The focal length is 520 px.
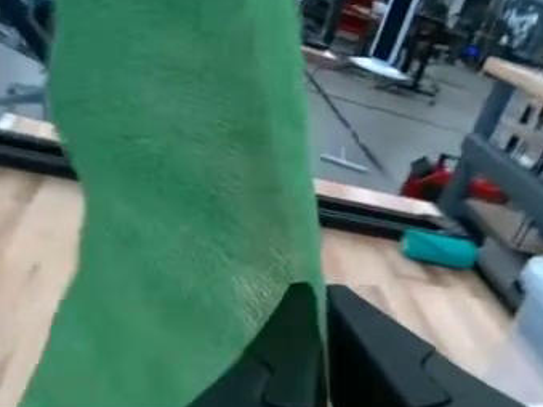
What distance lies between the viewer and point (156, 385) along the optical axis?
133 millimetres

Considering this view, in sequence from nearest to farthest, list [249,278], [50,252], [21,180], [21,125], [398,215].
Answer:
[249,278], [50,252], [21,180], [21,125], [398,215]

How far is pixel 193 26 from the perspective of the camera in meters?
0.130

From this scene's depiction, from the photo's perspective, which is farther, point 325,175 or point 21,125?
point 325,175

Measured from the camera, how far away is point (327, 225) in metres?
0.783

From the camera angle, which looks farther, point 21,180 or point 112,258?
point 21,180

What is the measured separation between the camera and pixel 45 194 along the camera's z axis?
0.636m

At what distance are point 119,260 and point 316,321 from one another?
7.2 cm

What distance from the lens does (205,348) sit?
0.417ft

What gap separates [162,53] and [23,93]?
3223mm

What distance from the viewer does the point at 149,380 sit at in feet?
0.437

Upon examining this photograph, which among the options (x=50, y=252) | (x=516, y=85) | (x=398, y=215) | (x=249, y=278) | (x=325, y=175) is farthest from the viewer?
(x=325, y=175)

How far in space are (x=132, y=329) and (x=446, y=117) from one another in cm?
549.9

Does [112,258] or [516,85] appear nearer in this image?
[112,258]

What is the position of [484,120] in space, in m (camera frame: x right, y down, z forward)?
(0.880, -0.340, 2.161)

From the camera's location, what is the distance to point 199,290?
0.129 metres

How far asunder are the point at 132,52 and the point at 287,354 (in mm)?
95

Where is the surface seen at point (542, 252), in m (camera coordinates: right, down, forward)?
(0.963, 0.174, 1.837)

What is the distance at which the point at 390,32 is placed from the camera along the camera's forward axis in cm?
338.3

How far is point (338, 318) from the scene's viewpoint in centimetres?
9.0

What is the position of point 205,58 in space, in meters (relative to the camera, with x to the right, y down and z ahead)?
(-0.016, -0.036, 0.130)

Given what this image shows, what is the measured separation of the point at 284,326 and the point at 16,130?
779 millimetres

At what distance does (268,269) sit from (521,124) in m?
2.235
